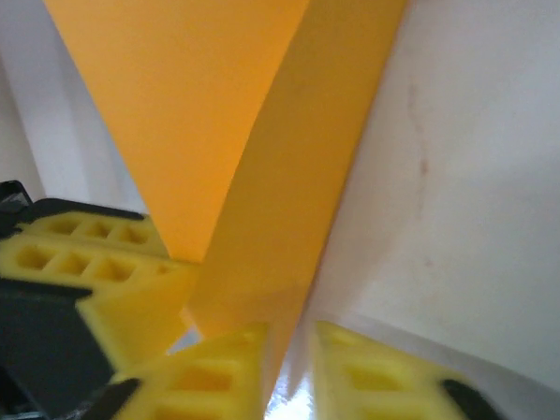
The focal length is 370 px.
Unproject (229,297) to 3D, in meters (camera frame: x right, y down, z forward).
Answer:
(-0.015, 0.026, 0.109)

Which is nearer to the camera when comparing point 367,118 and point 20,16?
point 367,118

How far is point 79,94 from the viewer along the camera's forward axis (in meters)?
0.28

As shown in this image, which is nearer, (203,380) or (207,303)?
(203,380)

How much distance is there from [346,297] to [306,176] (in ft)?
0.15

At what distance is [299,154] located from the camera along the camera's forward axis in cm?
8.7

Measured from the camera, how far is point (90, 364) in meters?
0.11

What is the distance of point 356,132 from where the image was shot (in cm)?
8.9

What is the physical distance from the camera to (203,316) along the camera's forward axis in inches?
4.42

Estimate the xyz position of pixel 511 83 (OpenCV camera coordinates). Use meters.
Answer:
(0.041, -0.022, 0.064)

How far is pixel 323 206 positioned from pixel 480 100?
0.147 feet

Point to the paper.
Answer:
[287,191]

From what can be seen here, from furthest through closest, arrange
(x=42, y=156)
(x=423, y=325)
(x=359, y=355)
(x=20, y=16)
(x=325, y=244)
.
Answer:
1. (x=42, y=156)
2. (x=20, y=16)
3. (x=325, y=244)
4. (x=423, y=325)
5. (x=359, y=355)

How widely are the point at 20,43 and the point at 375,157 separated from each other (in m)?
0.48

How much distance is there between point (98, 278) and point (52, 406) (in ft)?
0.15

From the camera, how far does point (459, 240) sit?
0.263 feet

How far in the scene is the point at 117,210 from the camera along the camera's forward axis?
139mm

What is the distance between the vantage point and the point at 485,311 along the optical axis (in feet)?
0.26
